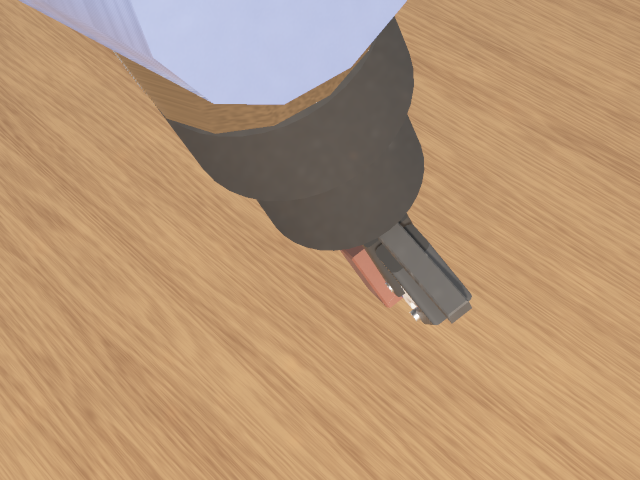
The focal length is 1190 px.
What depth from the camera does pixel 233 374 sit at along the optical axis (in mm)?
598

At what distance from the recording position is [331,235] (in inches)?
14.81

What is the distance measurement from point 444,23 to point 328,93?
1.959 feet

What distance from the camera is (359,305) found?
2.088 ft

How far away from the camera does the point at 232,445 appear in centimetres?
56.1

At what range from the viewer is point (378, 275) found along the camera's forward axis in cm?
43.4

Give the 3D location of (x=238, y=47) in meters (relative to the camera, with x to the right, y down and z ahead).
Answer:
(-0.017, -0.040, 0.245)

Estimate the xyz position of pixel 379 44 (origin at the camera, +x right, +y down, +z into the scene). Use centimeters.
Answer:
(1.6, -5.2, 31.7)

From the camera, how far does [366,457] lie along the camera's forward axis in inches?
21.72

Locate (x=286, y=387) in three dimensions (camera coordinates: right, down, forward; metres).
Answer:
(-0.017, 0.073, 0.590)

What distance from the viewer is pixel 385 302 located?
1.436 feet

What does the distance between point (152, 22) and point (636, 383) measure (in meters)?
0.418

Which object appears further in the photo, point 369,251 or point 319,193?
point 369,251

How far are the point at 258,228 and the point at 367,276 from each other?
0.874 ft

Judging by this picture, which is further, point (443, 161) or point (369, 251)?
point (443, 161)

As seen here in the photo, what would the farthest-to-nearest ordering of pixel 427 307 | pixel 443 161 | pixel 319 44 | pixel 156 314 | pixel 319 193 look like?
pixel 443 161 → pixel 156 314 → pixel 427 307 → pixel 319 193 → pixel 319 44

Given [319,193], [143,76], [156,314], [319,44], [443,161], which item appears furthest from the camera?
[443,161]

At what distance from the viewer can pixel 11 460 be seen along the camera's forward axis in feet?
1.833

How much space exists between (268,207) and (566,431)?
249 millimetres

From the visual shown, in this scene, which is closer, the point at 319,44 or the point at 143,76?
the point at 319,44

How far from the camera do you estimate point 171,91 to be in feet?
0.987

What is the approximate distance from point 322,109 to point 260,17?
68 millimetres

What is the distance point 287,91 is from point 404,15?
653 mm
